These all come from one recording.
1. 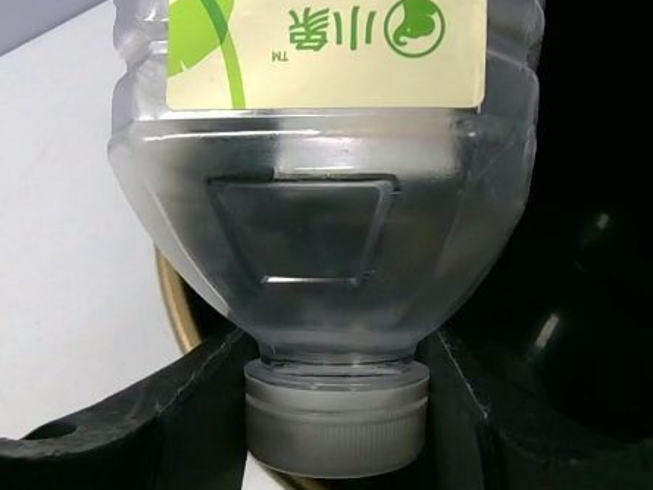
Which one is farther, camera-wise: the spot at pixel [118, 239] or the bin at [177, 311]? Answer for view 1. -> The spot at pixel [118, 239] is farther.
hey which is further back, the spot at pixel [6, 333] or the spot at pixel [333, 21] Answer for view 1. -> Probably the spot at pixel [6, 333].
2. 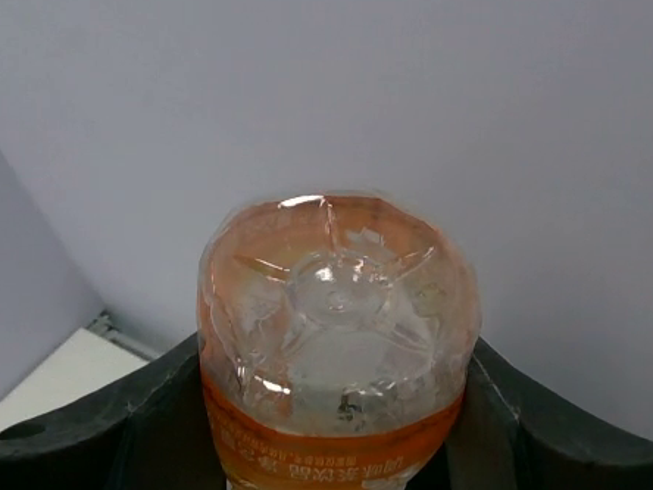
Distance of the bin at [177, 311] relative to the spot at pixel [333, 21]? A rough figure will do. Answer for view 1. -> Around 92 mm, point to point.
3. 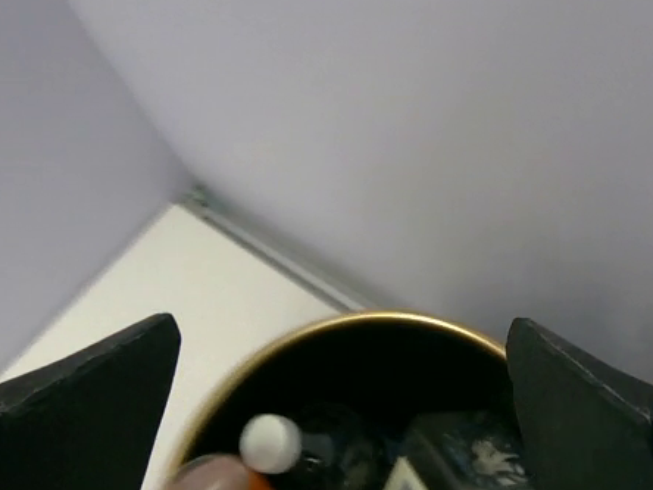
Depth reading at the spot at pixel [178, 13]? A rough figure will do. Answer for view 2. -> The depth is 340 mm.
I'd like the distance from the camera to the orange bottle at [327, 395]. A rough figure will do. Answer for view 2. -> Close to 101 mm.
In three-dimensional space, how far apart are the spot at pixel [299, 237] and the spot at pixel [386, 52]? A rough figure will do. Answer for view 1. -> The distance is about 33 mm.
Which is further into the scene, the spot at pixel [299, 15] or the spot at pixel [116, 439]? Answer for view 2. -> The spot at pixel [299, 15] lies farther out.
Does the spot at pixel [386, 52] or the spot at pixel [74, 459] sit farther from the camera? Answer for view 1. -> The spot at pixel [386, 52] is more distant.
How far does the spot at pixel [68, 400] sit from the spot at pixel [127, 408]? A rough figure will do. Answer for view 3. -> Best guess: 25 mm.
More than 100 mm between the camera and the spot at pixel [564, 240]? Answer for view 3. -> Yes.
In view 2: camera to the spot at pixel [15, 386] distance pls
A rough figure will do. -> Approximately 703 mm.
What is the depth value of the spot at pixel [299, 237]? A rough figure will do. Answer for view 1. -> I'd say 98 mm.
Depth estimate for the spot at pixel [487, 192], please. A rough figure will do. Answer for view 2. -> About 304 mm.
